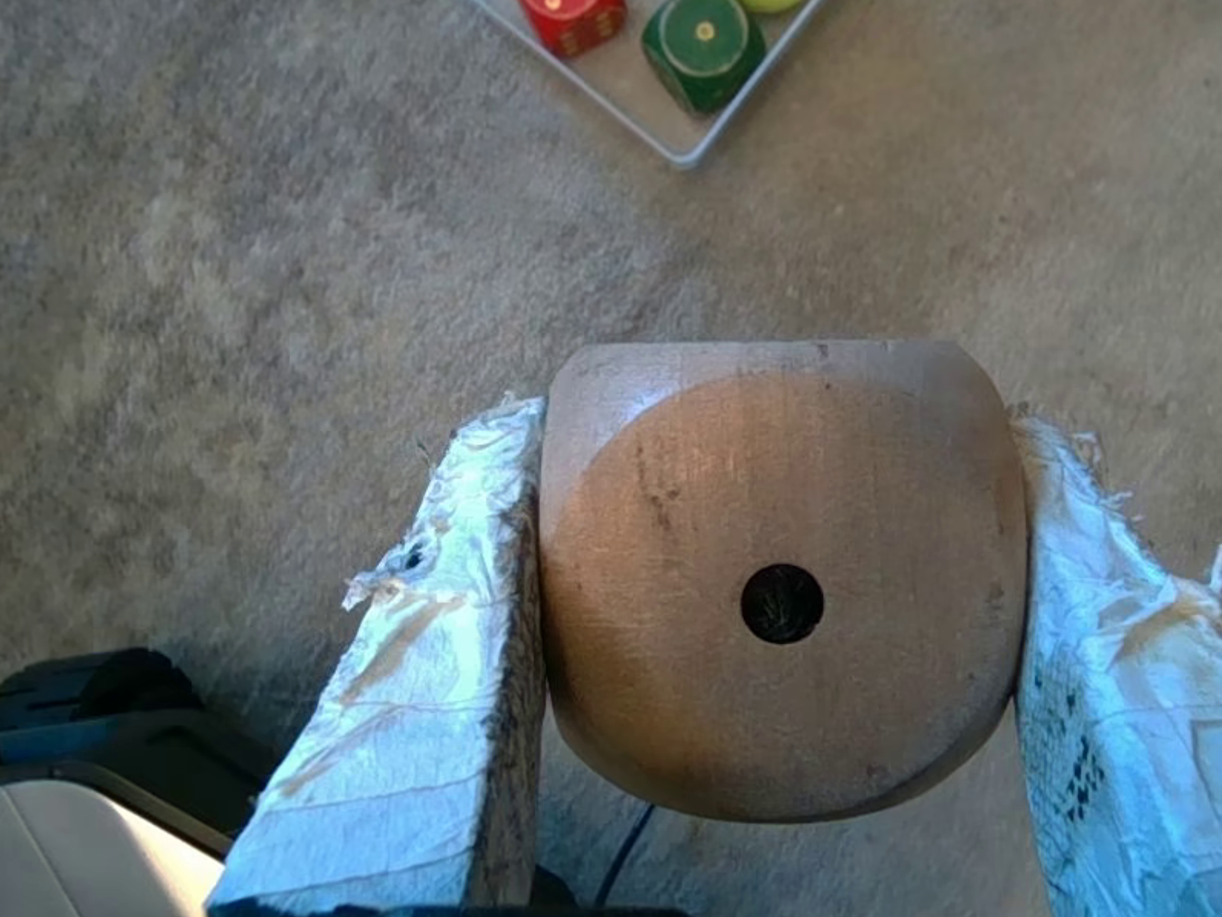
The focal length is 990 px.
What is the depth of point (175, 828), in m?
0.33
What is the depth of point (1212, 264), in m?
0.55
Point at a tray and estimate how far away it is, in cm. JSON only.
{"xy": [617, 88], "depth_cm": 53.6}
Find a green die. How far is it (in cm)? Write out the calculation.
Pixel: (699, 37)
Edge pixels: (667, 0), (739, 89)
Size in the image = √((739 − 667)² + (89 − 0)²) = 114 px
True size ≈ 5.6 cm
Depth = focal length × true size ÷ size in the image = 990 × 5.6 ÷ 114 = 48.6 cm
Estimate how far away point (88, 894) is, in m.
0.33
